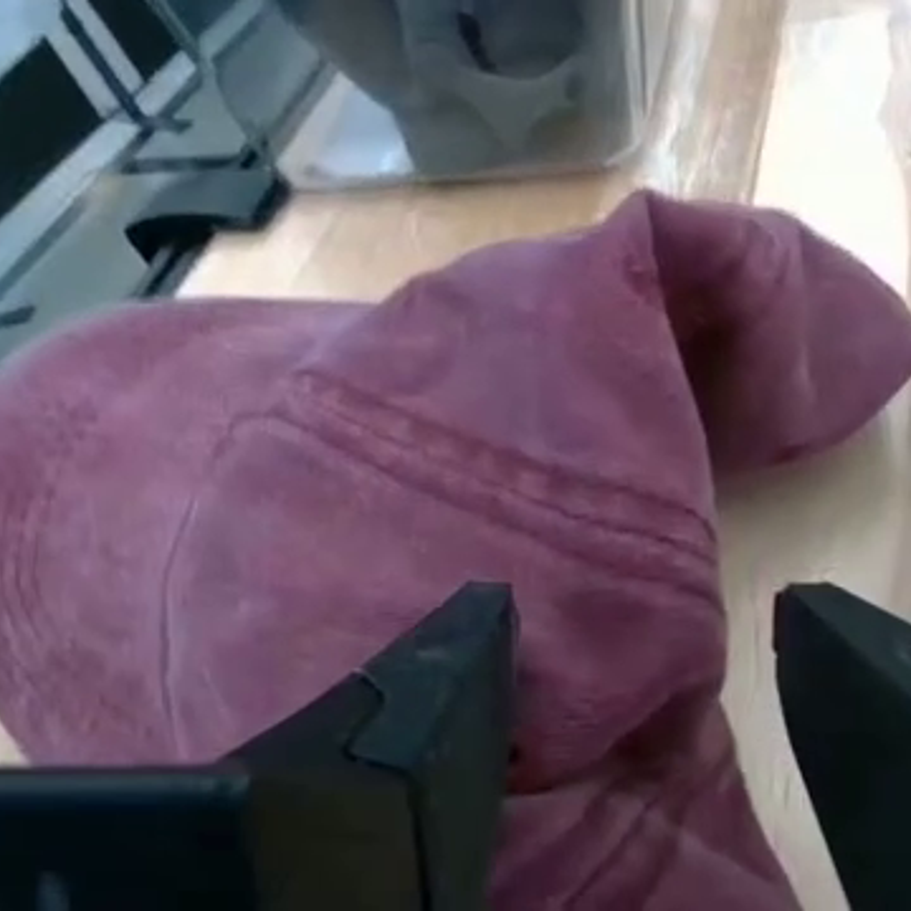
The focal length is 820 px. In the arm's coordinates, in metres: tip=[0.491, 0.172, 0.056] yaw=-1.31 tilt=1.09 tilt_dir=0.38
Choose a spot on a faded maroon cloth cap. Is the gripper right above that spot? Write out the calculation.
Faded maroon cloth cap: pixel (360, 530)
Going straight down, the gripper lands at: (645, 599)
Gap right in the picture: about -0.039 m
Gap up in the picture: about 0.013 m
Picture right, in the arm's axes = (cos(yaw), sin(yaw)) = (cos(-1.31), sin(-1.31)) = (0.258, -0.966)
Picture up, in the arm's axes = (-sin(yaw), cos(yaw)) = (0.966, 0.258)
Move = gap right * picture right + gap up * picture up = -0.039 * (0.258, -0.966) + 0.013 * (0.966, 0.258) = (0.002, 0.041) m
Target = tip + move = (0.491, 0.172) + (0.002, 0.041) = (0.493, 0.213) m
Length of the move = sqrt(0.002^2 + 0.041^2) = 0.041 m
Lined up (within 0.02 m)? 0.041 >= 0.02, so no
